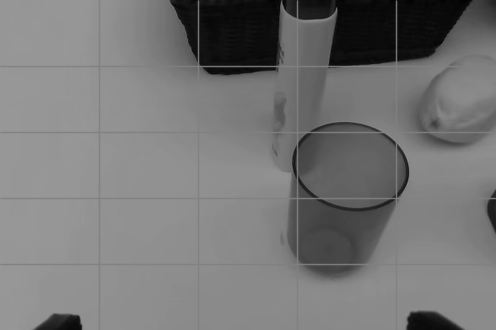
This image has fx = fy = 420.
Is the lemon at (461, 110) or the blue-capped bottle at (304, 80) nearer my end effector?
The blue-capped bottle.

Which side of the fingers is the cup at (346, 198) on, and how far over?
9.3cm to the right.

